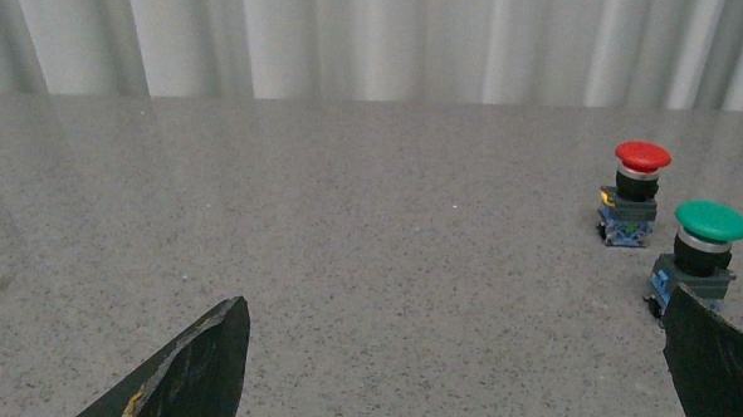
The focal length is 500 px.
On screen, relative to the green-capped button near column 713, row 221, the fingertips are lower.
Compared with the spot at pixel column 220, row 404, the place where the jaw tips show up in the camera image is higher.
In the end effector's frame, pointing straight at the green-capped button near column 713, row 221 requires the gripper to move down.
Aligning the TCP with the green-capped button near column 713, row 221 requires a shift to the right.
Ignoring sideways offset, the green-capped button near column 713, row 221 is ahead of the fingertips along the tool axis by 162 mm.
